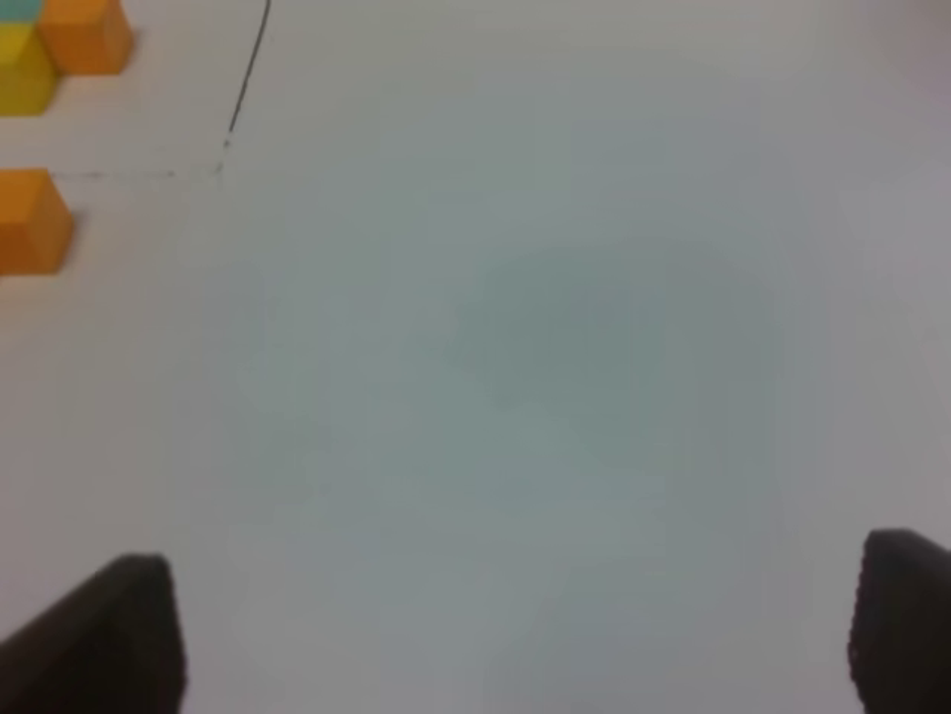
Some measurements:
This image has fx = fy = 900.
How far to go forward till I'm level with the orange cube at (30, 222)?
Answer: 279mm.
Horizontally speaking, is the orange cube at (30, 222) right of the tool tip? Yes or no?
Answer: No.
